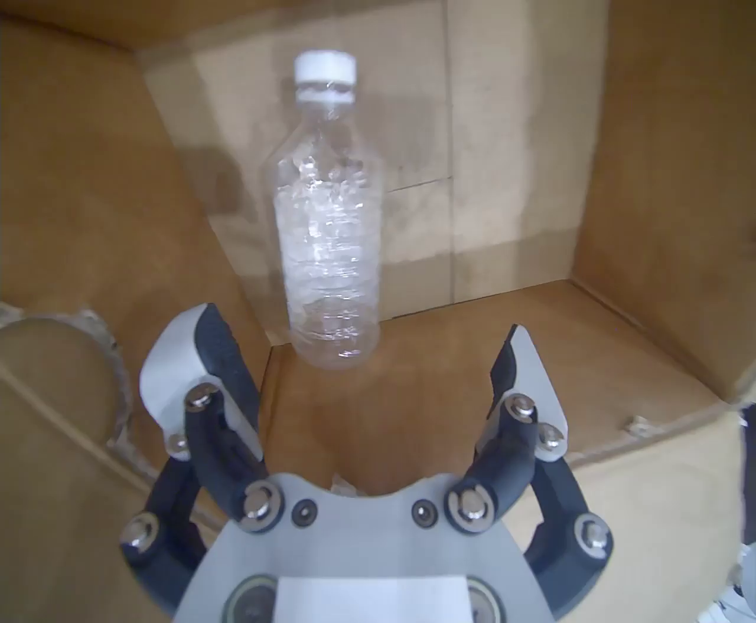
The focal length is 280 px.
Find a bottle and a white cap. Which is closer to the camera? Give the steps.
Bottle: pixel (326, 176), depth ≈ 15.0 cm
White cap: pixel (313, 65), depth ≈ 12.9 cm
Compare the depths: 12.9 < 15.0
Closer: white cap
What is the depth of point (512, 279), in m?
0.257
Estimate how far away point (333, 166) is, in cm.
14.9
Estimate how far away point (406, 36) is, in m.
0.159
